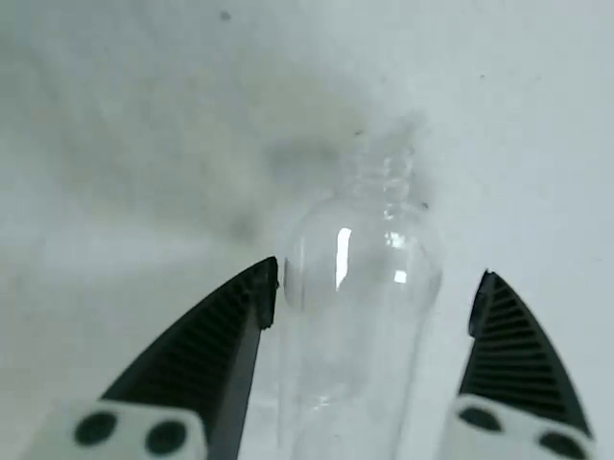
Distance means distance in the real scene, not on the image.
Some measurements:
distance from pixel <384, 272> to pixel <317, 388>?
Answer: approximately 51 mm
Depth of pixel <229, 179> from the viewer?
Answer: approximately 123 mm
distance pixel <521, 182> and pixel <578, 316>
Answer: approximately 67 mm
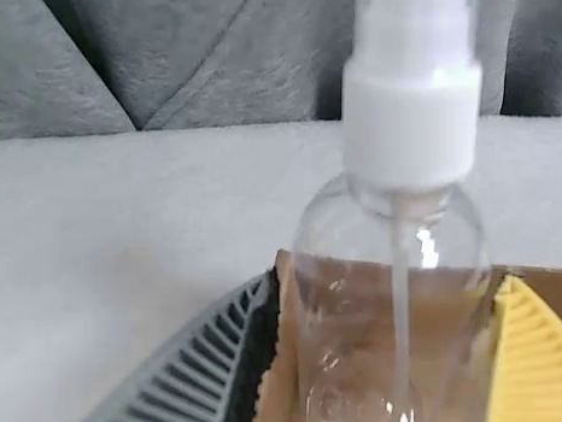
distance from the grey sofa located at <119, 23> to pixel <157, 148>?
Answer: approximately 57 mm
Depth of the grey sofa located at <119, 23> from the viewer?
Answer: approximately 236 mm
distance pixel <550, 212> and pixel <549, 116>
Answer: approximately 67 mm
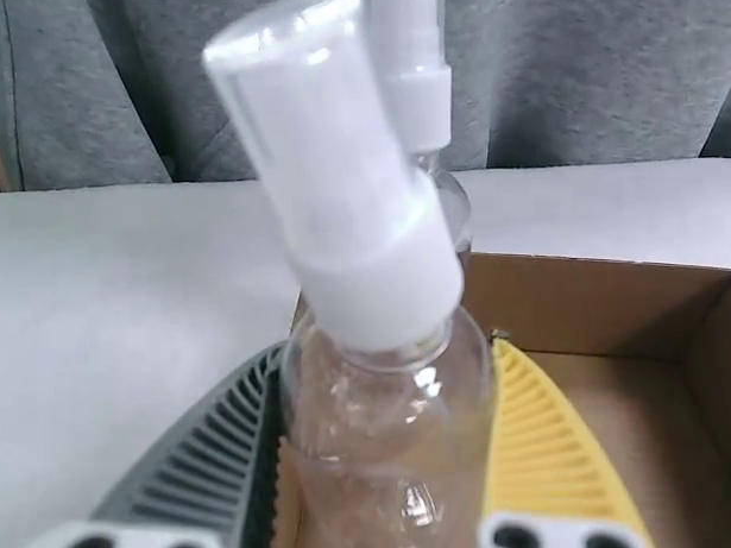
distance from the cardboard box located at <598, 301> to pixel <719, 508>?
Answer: approximately 75 mm
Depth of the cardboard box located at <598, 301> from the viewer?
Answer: approximately 197 mm
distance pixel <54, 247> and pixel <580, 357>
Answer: approximately 246 mm
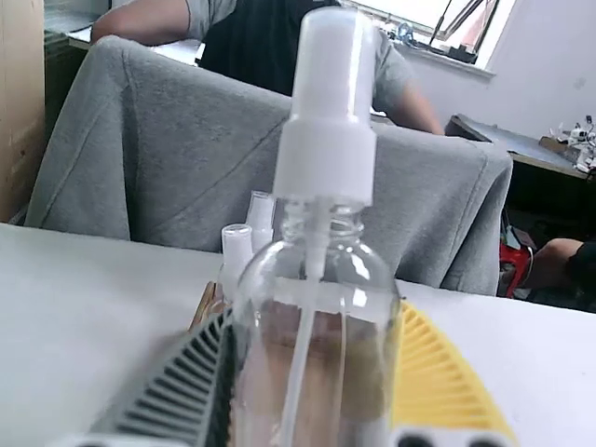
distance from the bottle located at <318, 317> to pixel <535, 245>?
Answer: approximately 1773 mm
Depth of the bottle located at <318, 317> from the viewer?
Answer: approximately 95 mm
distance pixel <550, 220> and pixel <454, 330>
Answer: approximately 1695 mm
